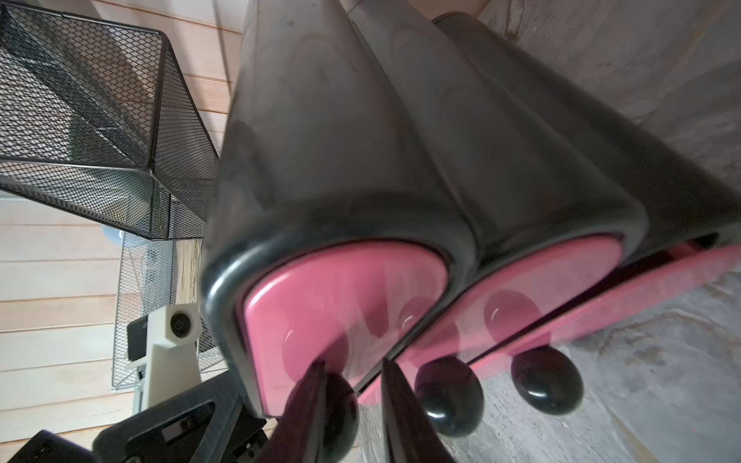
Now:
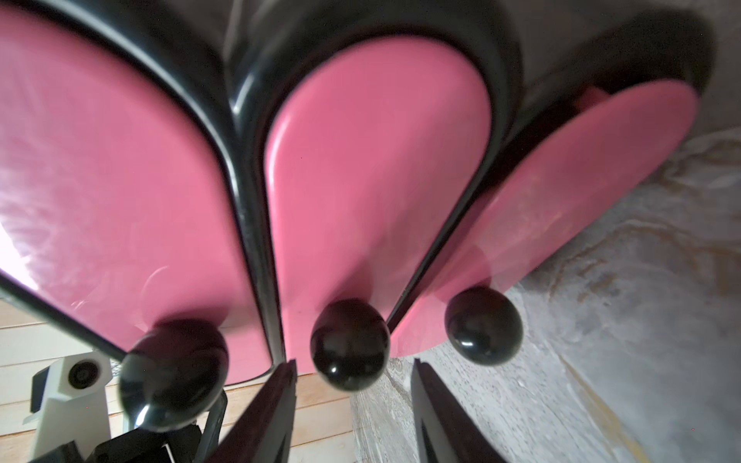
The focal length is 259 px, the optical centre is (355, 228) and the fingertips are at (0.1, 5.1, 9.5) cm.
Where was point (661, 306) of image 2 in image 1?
[702, 380]
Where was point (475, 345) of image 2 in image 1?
[546, 399]
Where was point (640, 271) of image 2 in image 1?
[684, 350]
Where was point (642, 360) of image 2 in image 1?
[684, 420]
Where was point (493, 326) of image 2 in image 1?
[556, 382]
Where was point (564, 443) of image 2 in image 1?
out of view
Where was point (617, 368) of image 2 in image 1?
[661, 424]
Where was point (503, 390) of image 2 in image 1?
[545, 428]
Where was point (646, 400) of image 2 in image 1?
[689, 452]
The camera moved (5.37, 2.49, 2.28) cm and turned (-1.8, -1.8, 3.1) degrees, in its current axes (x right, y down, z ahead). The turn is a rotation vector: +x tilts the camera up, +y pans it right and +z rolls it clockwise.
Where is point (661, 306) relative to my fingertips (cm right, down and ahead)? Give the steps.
Same point in image 1: (702, 380)
Lens distortion: small
Corrected for the turn = (702, 380) rotated by (1.8, 1.8, -3.1) degrees = (727, 356)
Disparity in x = 727 − 661 = 66 px
Pixels from centre = 727 − 355 = 372 px
Depth = (focal length × move right − pixels from centre × move ahead) / disparity = (259 × 5.37 − 372 × 2.28) / 66 = (1390.83 − 848.16) / 66 = 542.67 / 66 = 8.2 cm
Right of the camera ≈ 9.7 cm
Down from the camera ≈ 2.3 cm
From the fingertips = (right, down, depth) − fingertips = (9.7, 2.3, 8.2) − (0.1, 5.1, 9.5) = (9.6, -2.8, -1.3) cm
Between the fingers? no
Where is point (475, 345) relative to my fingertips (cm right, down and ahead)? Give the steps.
Same point in image 1: (546, 399)
Lens distortion: small
Corrected for the turn = (546, 399) rotated by (1.8, 1.8, -3.1) degrees = (564, 381)
Disparity in x = 564 − 475 = 89 px
Pixels from centre = 564 − 355 = 209 px
Depth = (focal length × move right − pixels from centre × move ahead) / disparity = (259 × 5.37 − 209 × 2.28) / 89 = (1390.83 − 476.52) / 89 = 914.31 / 89 = 10.3 cm
Right of the camera ≈ 4.8 cm
Down from the camera ≈ 4.4 cm
From the fingertips = (right, down, depth) − fingertips = (4.8, 4.4, 10.3) − (0.1, 5.1, 9.5) = (4.7, -0.7, 0.8) cm
Between the fingers? maybe
